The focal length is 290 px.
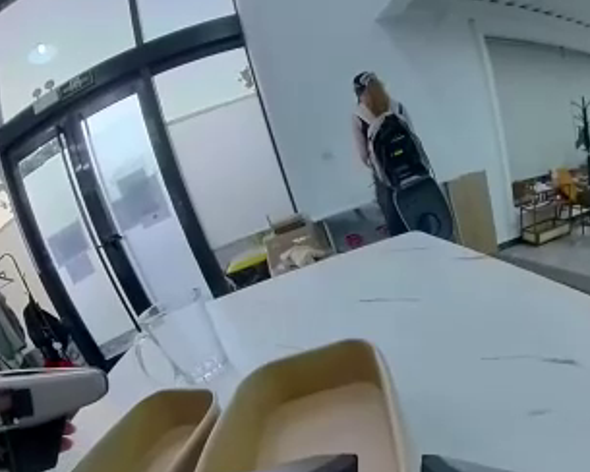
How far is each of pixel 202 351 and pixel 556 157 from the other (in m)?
4.319

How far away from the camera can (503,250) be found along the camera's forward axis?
279.5cm

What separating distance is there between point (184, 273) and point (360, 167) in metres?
1.988

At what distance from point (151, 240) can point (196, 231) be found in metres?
0.471

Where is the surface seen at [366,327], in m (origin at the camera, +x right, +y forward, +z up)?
(0.077, 0.309, -0.101)

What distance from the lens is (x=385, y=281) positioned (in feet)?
1.402

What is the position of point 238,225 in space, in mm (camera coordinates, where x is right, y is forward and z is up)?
(-541, 3002, 108)

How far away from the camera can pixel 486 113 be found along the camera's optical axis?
2.760 metres

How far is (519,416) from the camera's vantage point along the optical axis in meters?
0.117

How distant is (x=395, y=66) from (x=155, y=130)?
230.0 cm

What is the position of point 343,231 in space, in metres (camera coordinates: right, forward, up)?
(0.378, 2.377, 0.045)

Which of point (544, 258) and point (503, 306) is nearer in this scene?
point (503, 306)

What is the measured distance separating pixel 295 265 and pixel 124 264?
6.228 feet

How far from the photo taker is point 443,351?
213 millimetres

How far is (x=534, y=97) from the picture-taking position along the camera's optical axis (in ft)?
9.189

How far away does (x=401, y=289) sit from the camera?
1.230ft

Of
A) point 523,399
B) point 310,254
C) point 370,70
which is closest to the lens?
point 523,399

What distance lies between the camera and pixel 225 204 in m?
2.986

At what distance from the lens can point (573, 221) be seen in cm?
263.8

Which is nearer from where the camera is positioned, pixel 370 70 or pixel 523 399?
pixel 523 399

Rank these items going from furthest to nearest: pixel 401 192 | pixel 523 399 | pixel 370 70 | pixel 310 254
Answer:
pixel 370 70, pixel 310 254, pixel 401 192, pixel 523 399

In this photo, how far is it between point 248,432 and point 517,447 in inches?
7.42
